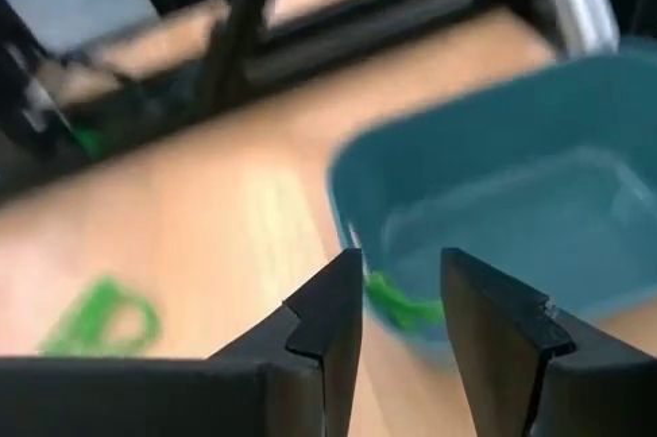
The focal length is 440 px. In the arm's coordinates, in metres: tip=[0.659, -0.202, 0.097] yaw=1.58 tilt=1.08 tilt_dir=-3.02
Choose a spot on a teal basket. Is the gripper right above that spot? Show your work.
Teal basket: at (565, 208)
Spot straight below the gripper: (438, 391)
Gap right in the picture ≈ 0.072 m
Gap up in the picture ≈ 0.079 m
Picture right, in the arm's axes = (cos(yaw), sin(yaw)) = (cos(1.58), sin(1.58)) = (-0.009, 1.000)
Picture up, in the arm's axes = (-sin(yaw), cos(yaw)) = (-1.000, -0.009)
Move = gap right · picture right + gap up · picture up = 0.072 · (-0.009, 1.000) + 0.079 · (-1.000, -0.009) = (-0.080, 0.071) m
Target = tip + move = (0.659, -0.202) + (-0.080, 0.071) = (0.579, -0.131) m
Distance to move = √((-0.080)² + 0.071²) = 0.107 m
Lined up (within 0.02 m)? 0.107 ≥ 0.02, so no
